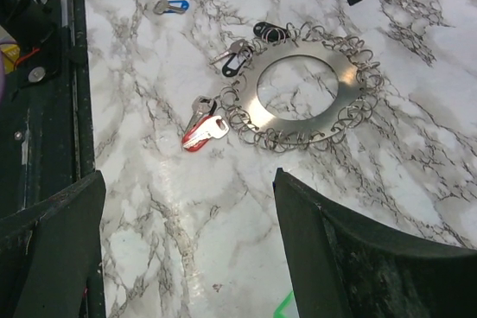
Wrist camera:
Query: If rows were numbered upward starting from the bottom edge, which of the key near column 238, row 45 or the green tag near column 285, row 315 would be in a lower-numbered row?
Result: the green tag
Query: Suppose the picture is drawn on a screen starting at its top row. Which shows up first, the green tag near column 285, row 315 or the key near column 238, row 45?
Result: the key
